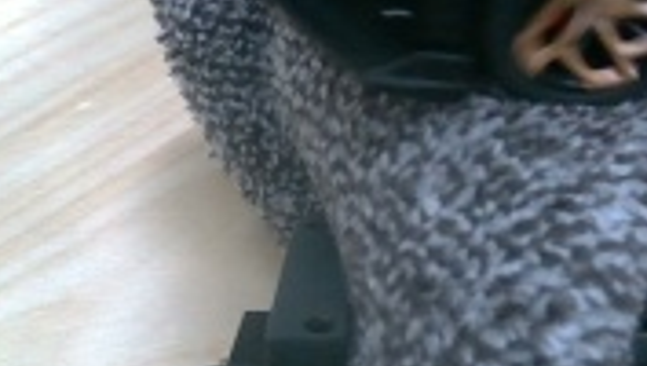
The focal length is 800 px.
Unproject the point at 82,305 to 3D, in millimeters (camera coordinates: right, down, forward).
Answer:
(-38, 20, 128)

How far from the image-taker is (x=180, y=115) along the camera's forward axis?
0.497 feet

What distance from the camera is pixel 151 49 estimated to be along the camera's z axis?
0.522ft

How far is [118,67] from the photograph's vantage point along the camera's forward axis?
0.510 ft

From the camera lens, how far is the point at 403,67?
2.79 inches

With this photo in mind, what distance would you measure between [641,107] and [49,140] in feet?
0.359

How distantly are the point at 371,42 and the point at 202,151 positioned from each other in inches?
3.21

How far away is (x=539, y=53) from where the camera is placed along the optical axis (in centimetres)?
6.9

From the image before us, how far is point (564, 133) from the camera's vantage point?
0.208ft

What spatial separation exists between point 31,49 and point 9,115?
1.6 centimetres

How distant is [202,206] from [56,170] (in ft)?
0.085

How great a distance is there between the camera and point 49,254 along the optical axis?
0.132m

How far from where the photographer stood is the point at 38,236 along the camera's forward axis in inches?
5.26

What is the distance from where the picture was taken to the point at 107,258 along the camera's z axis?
133mm

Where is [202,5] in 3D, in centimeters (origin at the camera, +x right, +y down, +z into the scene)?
(-1.5, -2.2, 10.0)

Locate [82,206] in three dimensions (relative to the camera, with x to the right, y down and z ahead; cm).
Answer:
(-4.1, 0.4, 13.8)

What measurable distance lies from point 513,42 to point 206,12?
4.5cm

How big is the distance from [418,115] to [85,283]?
3.13 inches
